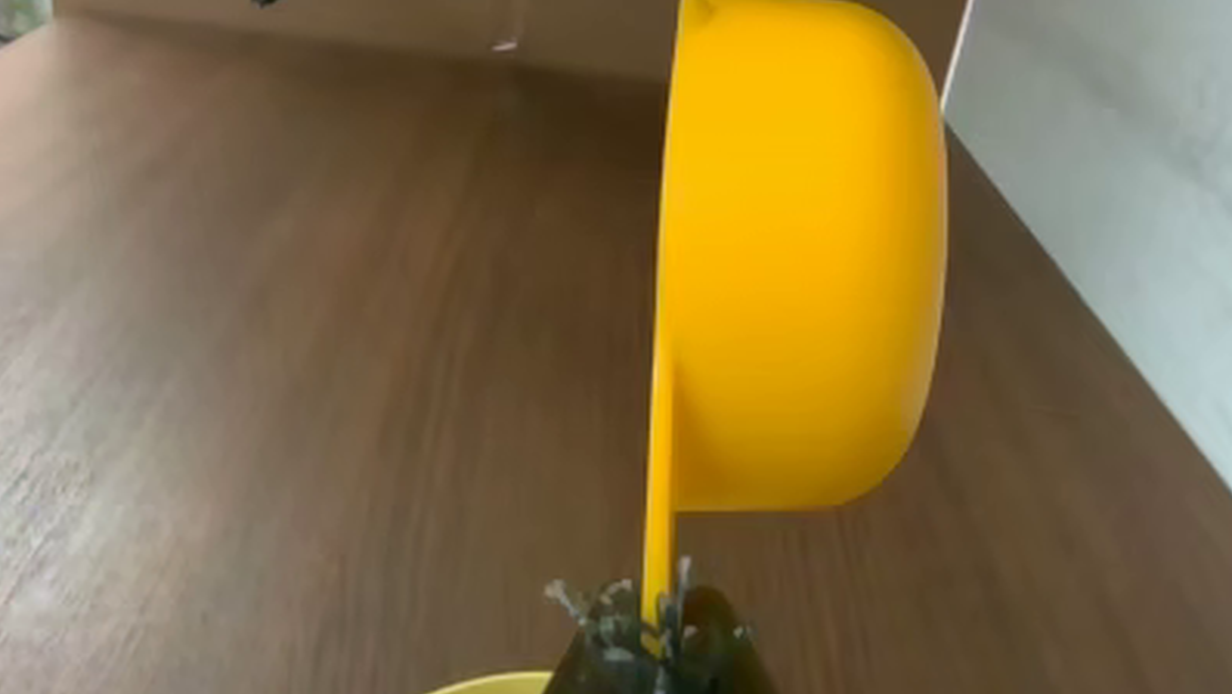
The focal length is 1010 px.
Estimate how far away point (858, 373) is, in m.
0.101
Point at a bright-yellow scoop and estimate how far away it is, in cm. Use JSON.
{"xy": [803, 144], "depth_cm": 10.4}
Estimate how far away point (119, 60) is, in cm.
79.3
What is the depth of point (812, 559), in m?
0.428
